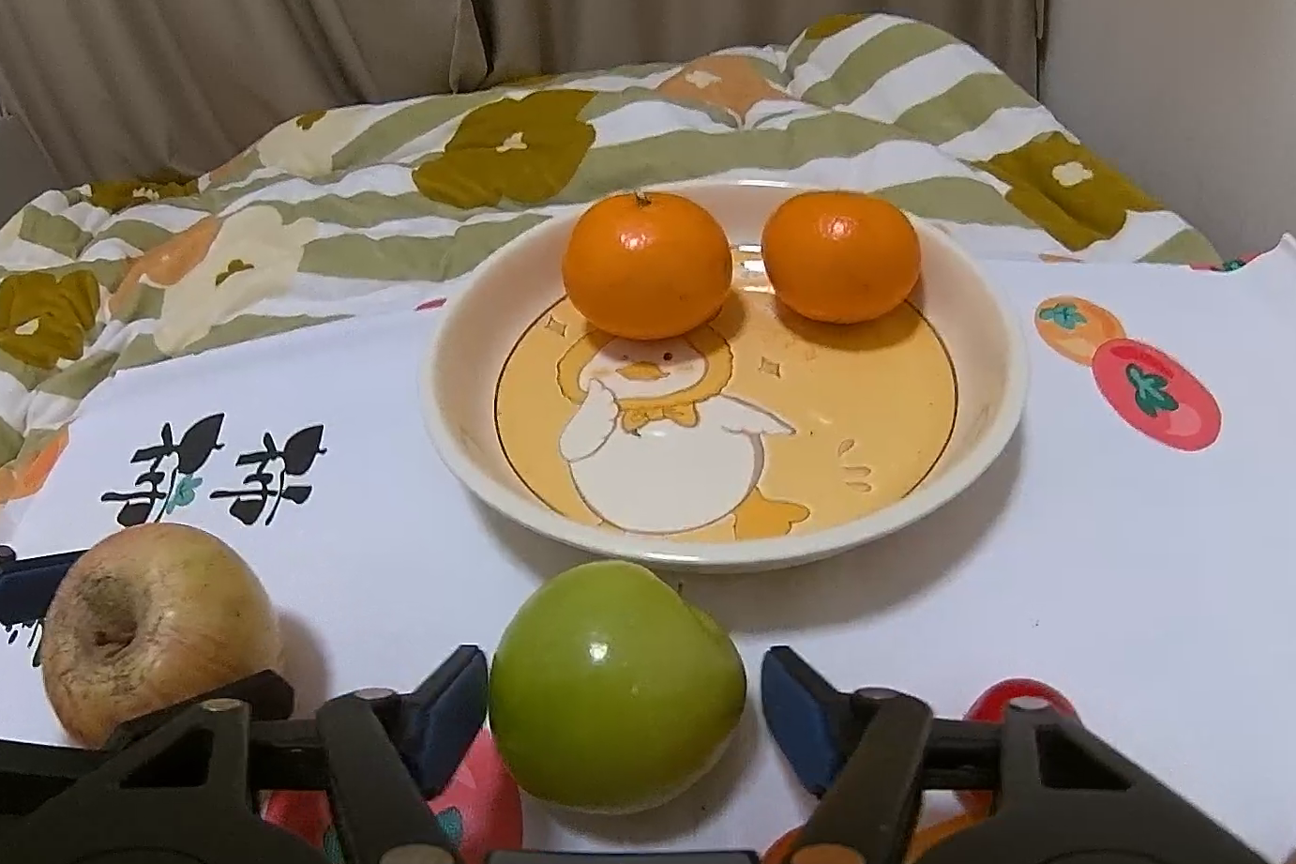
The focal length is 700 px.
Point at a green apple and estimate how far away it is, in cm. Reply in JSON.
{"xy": [616, 686], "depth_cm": 11.2}
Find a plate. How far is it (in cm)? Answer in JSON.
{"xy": [761, 440], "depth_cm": 21.5}
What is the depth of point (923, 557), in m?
0.18
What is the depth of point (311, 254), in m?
0.73
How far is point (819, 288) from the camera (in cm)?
22.5
